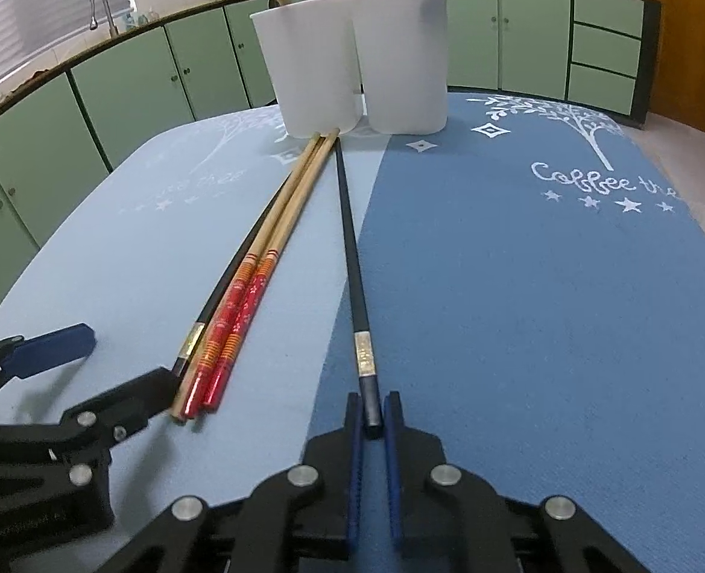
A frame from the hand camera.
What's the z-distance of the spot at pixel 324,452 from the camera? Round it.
9 centimeters.
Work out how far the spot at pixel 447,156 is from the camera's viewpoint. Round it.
24 centimeters.
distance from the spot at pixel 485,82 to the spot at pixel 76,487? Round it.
213 centimeters.
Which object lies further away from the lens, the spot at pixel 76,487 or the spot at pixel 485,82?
The spot at pixel 485,82.
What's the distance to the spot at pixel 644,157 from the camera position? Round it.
22 centimeters.
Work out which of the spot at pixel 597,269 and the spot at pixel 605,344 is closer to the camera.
The spot at pixel 605,344.
